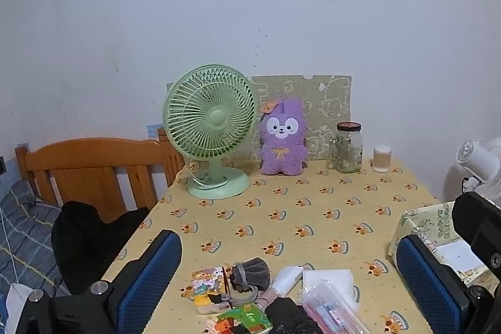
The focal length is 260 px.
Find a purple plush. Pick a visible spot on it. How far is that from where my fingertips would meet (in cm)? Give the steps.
Where the fingertips would meet: pixel (287, 226), depth ≈ 13.1 cm
Purple plush: pixel (284, 139), depth ≈ 75.0 cm
Ahead = object depth - fingertip depth = 75.0 - 13.1 = 61.9 cm
Right of the fingertips ≈ -1.0 cm
Down from the fingertips ≈ -8.8 cm
Total distance = √(ahead² + right² + down²) = √(61.9² + (-1.0)² + (-8.8)²) = 62.5 cm
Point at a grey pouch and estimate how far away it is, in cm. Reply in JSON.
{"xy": [250, 272], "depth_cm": 35.0}
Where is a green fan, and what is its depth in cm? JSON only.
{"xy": [210, 129], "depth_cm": 54.1}
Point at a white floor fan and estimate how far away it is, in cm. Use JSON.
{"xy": [493, 165], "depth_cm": 71.2}
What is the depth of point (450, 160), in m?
0.91
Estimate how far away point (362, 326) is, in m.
0.26
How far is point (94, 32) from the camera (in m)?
0.68
